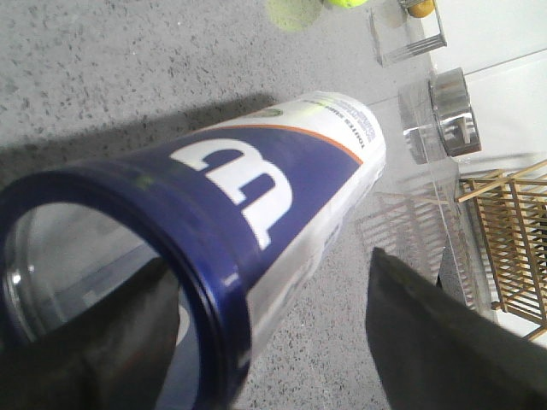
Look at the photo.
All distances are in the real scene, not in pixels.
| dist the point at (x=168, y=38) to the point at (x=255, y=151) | 4.6 inches |
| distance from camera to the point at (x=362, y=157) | 7.7 inches |
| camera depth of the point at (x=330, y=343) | 11.8 inches |
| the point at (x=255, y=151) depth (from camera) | 5.0 inches |
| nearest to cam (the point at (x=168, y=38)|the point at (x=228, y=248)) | The point at (x=228, y=248) |
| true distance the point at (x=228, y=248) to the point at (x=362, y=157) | 4.7 inches |
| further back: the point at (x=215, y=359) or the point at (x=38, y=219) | The point at (x=38, y=219) |
